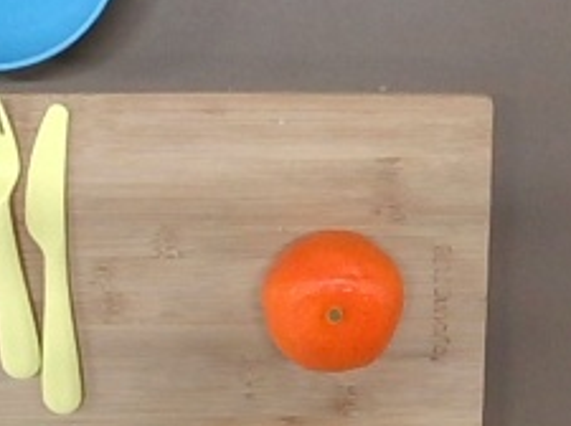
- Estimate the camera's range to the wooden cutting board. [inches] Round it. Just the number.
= 21
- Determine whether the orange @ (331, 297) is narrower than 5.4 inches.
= Yes.
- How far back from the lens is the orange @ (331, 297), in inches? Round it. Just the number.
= 19
